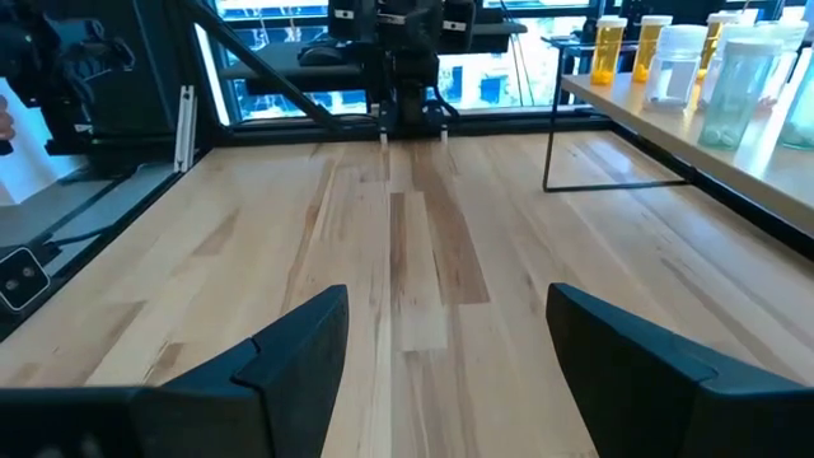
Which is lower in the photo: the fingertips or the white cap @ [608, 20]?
the fingertips
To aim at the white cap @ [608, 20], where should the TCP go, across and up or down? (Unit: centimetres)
17.4 right, then 10.5 up
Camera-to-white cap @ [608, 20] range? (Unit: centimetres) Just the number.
39.1
